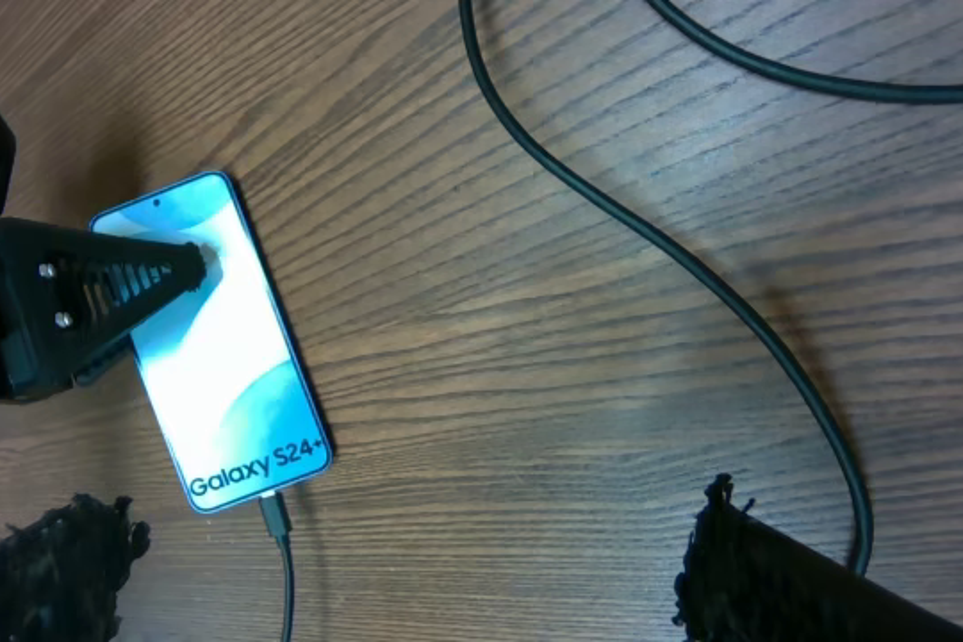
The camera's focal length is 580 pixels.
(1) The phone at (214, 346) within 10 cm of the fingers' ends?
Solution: no
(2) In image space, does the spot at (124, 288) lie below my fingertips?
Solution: no
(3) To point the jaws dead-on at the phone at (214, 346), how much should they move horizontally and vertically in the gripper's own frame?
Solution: 10.0 cm to the left, 6.2 cm down
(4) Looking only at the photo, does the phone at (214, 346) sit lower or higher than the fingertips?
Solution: higher
